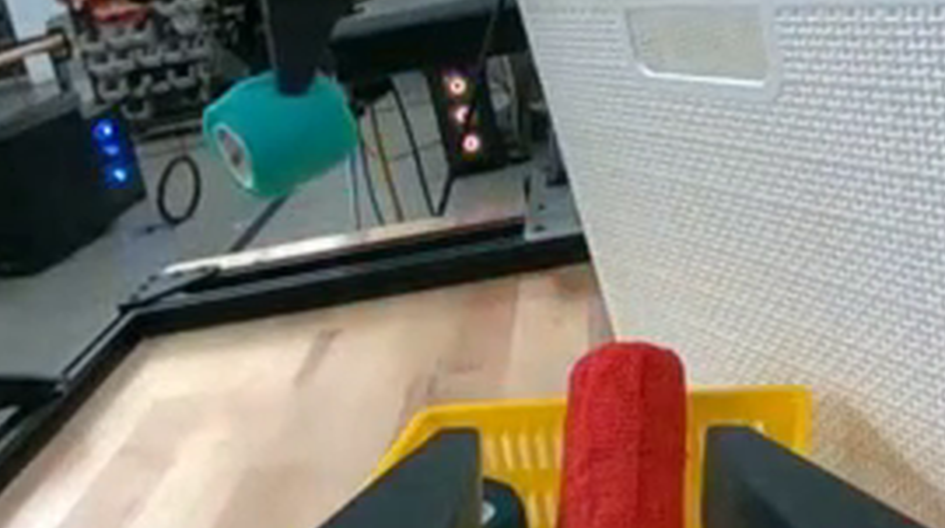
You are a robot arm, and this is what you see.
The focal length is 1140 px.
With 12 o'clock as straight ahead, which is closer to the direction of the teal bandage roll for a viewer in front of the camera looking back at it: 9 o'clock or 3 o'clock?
3 o'clock
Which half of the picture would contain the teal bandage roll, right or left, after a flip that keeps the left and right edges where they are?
left
